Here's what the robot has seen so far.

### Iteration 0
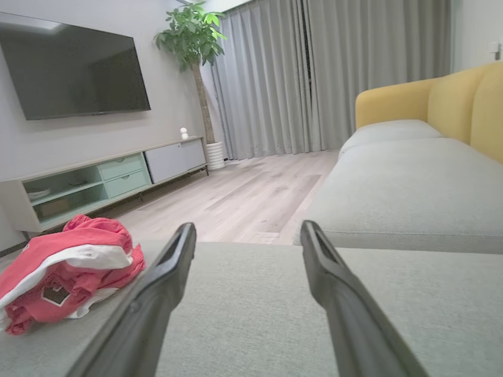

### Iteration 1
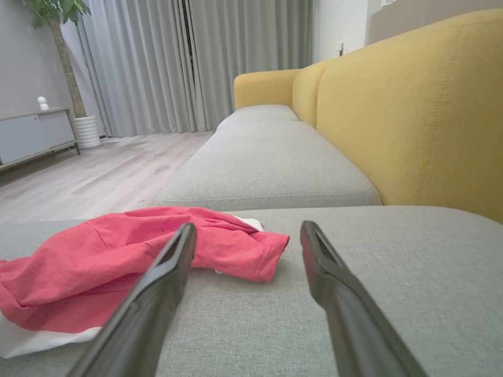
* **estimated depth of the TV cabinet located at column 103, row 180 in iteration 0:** 1.99 metres.
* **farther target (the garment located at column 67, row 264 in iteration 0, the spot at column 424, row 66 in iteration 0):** The spot at column 424, row 66 in iteration 0.
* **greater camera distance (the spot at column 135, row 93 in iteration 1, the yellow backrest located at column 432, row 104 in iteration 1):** The spot at column 135, row 93 in iteration 1.
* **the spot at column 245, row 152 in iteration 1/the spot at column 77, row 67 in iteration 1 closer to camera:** The spot at column 245, row 152 in iteration 1.
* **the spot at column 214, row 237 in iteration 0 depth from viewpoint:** 1.43 metres.
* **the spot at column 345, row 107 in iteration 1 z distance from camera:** 0.97 metres.
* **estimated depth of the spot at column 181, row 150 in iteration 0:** 2.78 metres.
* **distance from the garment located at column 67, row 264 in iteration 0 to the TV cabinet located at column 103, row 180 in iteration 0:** 1.92 metres.
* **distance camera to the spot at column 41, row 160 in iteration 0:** 1.91 metres.
